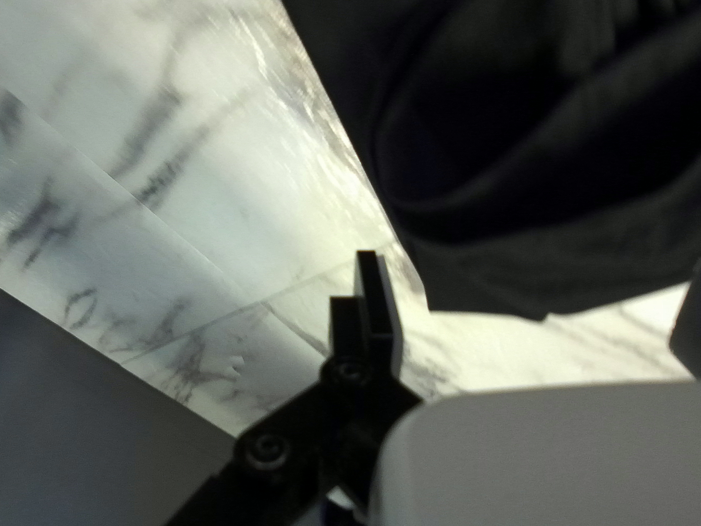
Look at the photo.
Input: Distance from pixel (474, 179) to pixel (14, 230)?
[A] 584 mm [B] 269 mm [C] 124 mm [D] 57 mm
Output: [B] 269 mm
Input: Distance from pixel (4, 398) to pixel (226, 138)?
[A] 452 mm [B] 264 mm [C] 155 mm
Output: [B] 264 mm
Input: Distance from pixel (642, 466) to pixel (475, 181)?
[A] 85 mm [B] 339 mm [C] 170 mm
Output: [C] 170 mm
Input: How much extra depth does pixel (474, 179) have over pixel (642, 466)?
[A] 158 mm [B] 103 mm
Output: [A] 158 mm
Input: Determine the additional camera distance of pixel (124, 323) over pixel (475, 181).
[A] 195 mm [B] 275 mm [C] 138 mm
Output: [C] 138 mm
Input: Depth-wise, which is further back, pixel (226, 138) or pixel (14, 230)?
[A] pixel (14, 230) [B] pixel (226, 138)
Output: [A] pixel (14, 230)
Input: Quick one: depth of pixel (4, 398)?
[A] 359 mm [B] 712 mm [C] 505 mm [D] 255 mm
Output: [A] 359 mm
